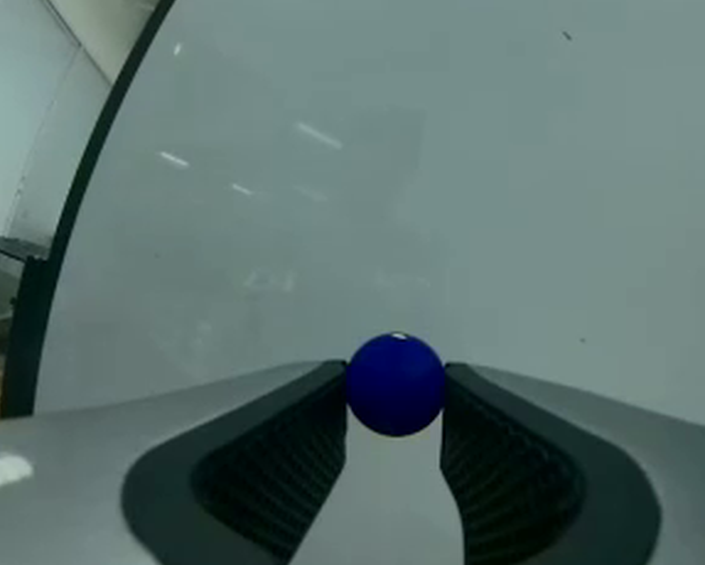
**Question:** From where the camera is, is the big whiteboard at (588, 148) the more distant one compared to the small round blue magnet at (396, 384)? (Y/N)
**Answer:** Y

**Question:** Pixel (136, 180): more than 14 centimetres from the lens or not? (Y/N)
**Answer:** Y

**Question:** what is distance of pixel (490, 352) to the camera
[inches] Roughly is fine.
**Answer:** 10 inches

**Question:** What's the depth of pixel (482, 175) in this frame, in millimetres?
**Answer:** 250 millimetres

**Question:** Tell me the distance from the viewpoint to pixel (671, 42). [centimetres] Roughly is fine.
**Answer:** 22 centimetres

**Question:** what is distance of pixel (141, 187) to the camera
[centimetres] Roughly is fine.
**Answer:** 30 centimetres

